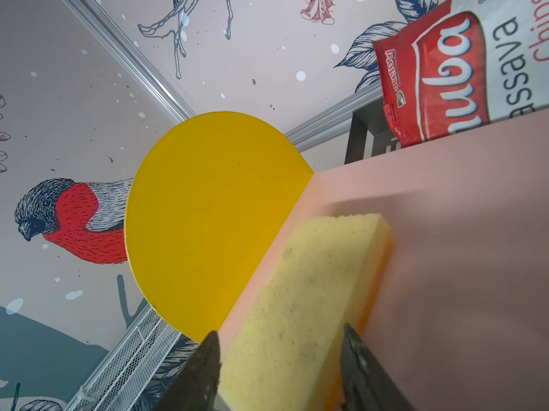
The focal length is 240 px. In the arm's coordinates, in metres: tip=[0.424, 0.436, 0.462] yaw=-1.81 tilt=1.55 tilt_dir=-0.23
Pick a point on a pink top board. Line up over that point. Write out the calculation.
Pink top board: pixel (491, 335)
Going straight down, the gripper lands at: (310, 367)
Error right in the picture: about 0.068 m
Error up in the picture: about -0.004 m
Picture right, in the arm's axes = (cos(yaw), sin(yaw)) = (cos(-1.81), sin(-1.81)) = (-0.237, -0.972)
Picture up, in the arm's axes = (-sin(yaw), cos(yaw)) = (0.972, -0.237)
Move = error right * picture right + error up * picture up = 0.068 * (-0.237, -0.972) + (-0.004) * (0.972, -0.237) = (-0.020, -0.065) m
Goal = tip + move = (0.424, 0.436) + (-0.020, -0.065) = (0.404, 0.371) m
Length of the move = sqrt((-0.020)^2 + (-0.065)^2) = 0.068 m
Lined up to begin with (within 0.02 m)? 0.068 >= 0.02, so no
